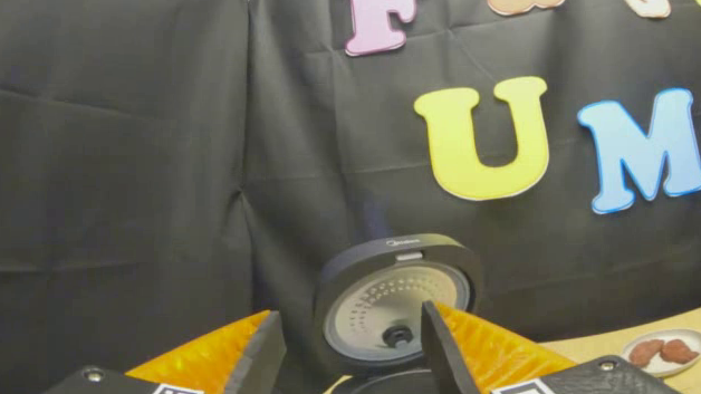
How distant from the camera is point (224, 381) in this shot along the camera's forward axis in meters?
0.102

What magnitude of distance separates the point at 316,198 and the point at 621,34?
104.5 cm

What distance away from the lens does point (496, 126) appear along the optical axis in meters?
0.839

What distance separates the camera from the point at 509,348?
0.377 ft

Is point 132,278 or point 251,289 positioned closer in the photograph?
point 132,278

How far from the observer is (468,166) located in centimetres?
85.5

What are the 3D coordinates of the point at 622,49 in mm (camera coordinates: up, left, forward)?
(416, -765, 695)

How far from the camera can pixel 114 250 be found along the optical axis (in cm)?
67.7

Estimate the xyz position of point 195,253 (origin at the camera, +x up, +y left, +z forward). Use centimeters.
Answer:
(-18.8, 40.8, 88.5)

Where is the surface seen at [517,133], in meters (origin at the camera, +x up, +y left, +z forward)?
(0.165, -0.417, 0.806)

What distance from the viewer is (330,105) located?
100.1 cm

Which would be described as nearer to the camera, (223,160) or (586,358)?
(586,358)

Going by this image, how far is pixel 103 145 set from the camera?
0.672 m

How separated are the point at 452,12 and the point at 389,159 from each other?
20.97 inches

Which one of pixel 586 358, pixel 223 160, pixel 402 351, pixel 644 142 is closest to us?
pixel 402 351

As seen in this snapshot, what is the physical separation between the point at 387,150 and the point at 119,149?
0.686 meters

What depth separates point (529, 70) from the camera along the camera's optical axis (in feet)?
2.641

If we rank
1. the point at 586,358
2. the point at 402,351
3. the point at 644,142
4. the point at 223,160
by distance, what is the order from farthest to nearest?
the point at 223,160 > the point at 644,142 > the point at 586,358 > the point at 402,351

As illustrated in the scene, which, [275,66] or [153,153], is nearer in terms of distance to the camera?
[153,153]

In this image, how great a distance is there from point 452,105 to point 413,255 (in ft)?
1.958

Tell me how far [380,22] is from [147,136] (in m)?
0.770

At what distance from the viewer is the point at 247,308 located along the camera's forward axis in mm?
1005

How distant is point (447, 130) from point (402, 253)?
56.2 centimetres
